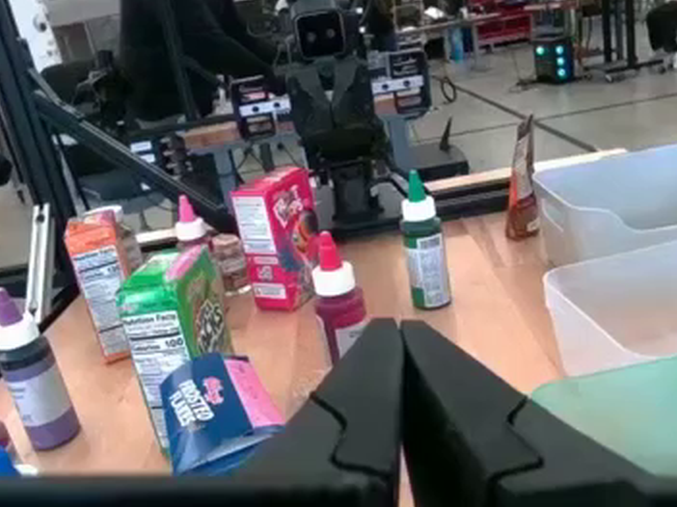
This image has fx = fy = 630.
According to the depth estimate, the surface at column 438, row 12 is 4.64 metres from the camera.
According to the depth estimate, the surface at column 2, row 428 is 0.34 metres from the camera.
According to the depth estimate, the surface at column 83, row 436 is 0.46 metres from the camera.
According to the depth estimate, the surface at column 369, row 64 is 0.59 metres from the camera.
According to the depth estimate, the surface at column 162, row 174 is 0.75 metres from the camera.
